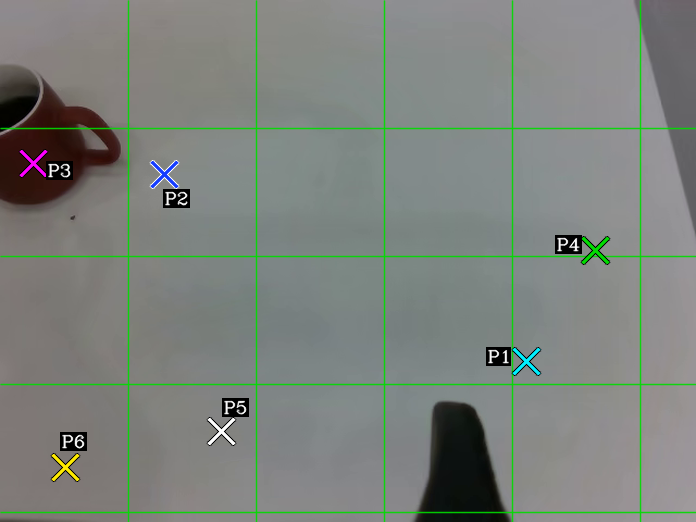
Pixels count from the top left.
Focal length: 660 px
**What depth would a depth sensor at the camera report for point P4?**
55.9 centimetres

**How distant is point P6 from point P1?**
34.4 centimetres

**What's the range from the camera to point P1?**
50.9 centimetres

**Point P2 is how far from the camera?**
59.6 centimetres

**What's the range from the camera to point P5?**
48.1 centimetres

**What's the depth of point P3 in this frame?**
53.7 centimetres

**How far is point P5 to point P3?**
26.4 centimetres

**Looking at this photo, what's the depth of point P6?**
46.8 centimetres

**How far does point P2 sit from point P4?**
38.0 centimetres

